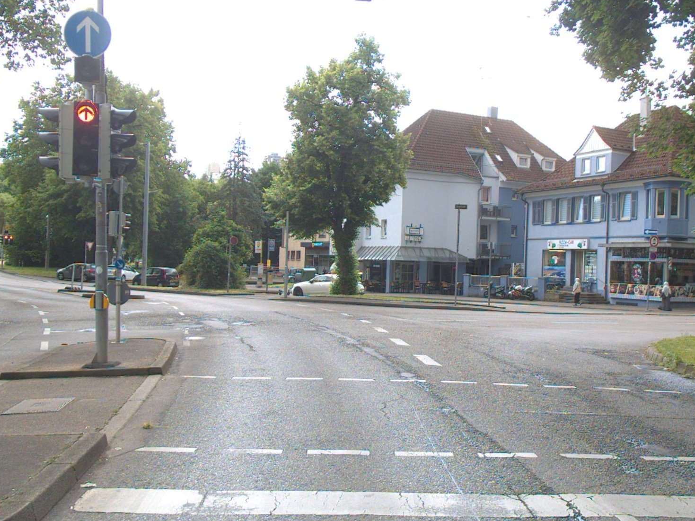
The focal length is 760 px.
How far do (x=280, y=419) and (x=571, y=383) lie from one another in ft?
16.1

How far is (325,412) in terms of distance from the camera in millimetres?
8034

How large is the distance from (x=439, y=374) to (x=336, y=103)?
2510 centimetres

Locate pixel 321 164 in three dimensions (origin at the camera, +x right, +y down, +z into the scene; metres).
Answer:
(-1.34, -4.82, 40.26)

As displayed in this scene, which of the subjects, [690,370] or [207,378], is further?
[690,370]

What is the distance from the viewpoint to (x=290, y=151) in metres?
39.8

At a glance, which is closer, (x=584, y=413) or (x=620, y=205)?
(x=584, y=413)

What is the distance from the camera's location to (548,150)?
6545 cm

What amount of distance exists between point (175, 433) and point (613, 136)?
46624 millimetres

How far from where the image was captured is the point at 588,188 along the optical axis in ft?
159

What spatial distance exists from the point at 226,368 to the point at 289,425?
13.6 feet

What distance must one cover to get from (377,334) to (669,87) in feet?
27.5

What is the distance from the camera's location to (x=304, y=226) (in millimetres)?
38719

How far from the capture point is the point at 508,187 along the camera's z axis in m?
60.4

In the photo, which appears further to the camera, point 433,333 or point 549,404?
point 433,333

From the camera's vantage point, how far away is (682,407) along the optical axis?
8.82 meters

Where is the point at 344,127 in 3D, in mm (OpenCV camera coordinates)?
(-110, -5543, 33585)

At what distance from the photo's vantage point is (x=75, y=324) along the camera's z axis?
19.2m

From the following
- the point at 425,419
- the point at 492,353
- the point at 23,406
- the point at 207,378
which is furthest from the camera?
the point at 492,353

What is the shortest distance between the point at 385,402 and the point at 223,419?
6.39 feet

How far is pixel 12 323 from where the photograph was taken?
19.7 meters

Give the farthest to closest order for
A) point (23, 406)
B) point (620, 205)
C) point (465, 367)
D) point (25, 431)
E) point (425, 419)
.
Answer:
1. point (620, 205)
2. point (465, 367)
3. point (23, 406)
4. point (425, 419)
5. point (25, 431)

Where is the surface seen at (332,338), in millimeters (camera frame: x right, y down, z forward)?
(-321, 1579, 16236)
